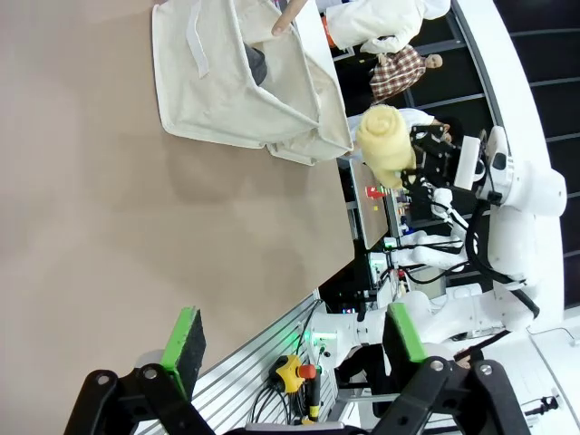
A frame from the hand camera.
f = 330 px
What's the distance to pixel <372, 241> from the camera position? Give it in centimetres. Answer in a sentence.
The camera sees pixel <372, 241> at a depth of 219.4 centimetres.
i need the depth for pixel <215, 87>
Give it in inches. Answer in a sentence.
Pixel <215, 87> has a depth from the camera of 14.1 inches.
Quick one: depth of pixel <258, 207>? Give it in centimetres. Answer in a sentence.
From the viewpoint of this photo, pixel <258, 207> is 59.5 centimetres away.
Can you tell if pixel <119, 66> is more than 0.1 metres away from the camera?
yes
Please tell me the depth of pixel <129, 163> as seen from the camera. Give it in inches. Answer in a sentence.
From the lens, pixel <129, 163> is about 13.1 inches away.
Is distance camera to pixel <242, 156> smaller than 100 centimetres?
yes
